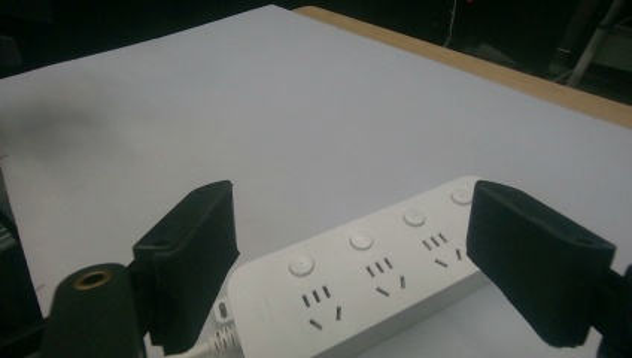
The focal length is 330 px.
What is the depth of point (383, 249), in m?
0.206
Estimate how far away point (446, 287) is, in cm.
18.6
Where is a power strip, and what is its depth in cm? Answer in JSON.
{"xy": [334, 293], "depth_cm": 18.5}
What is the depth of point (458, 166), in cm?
30.8
